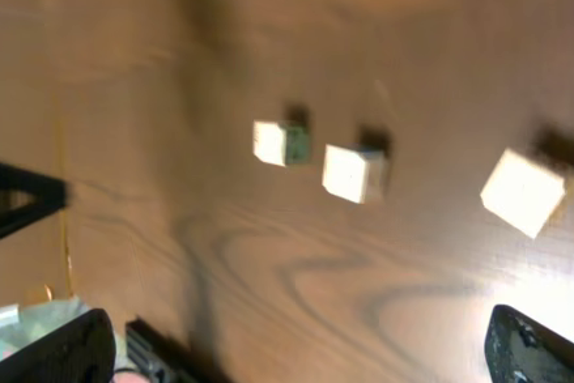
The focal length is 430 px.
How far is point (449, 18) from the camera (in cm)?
25.2
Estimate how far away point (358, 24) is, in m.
0.299
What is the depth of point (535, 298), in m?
0.234
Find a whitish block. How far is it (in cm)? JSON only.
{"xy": [523, 191], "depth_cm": 20.7}
